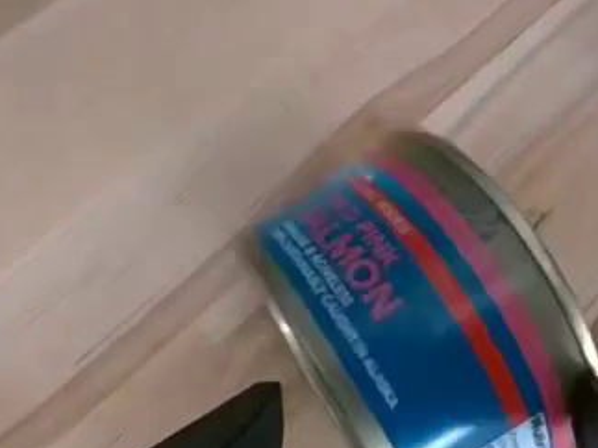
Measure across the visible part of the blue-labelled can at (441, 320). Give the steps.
True span ≈ 4.6 cm
Edges: (322, 396), (546, 255)
Span in the image = sqrt((546 - 322)^2 + (396 - 255)^2) = 265 px
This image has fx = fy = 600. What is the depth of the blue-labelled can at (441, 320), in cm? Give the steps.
Depth = focal length * true span / span in the image = 600 * 4.6 / 265 = 10.4 cm
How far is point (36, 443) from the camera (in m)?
0.157
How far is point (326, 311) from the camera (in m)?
0.102
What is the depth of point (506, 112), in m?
0.206
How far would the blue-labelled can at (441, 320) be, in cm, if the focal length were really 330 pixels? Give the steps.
Depth = focal length * true span / span in the image = 330 * 4.6 / 265 = 5.7 cm
